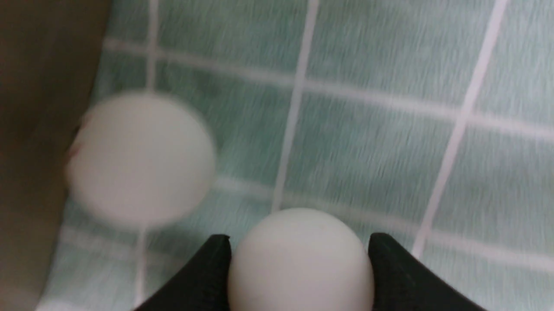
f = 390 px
<question>Let me know the depth of the point at column 51, row 224.</question>
<answer>152 millimetres</answer>
<question>Let me know the depth of the point at column 116, row 74.</question>
<answer>130 millimetres</answer>
<question>Let me know the depth of the held ball located at column 301, row 258.</question>
<answer>97 millimetres</answer>
<question>Let me know the depth of the point at column 234, row 207.</question>
<answer>137 millimetres</answer>
